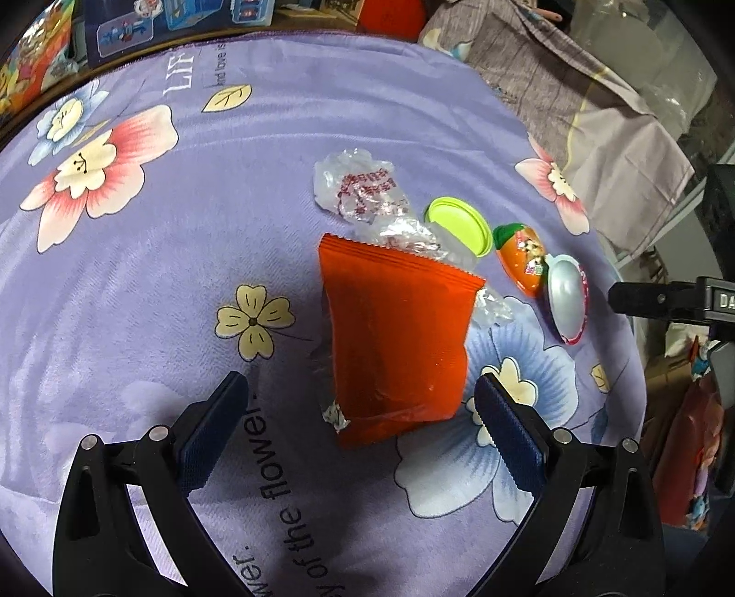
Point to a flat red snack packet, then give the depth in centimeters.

(394, 340), 10.2 centimetres

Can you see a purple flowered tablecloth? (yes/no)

yes

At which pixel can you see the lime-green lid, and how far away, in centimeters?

(459, 225), 20.3 centimetres

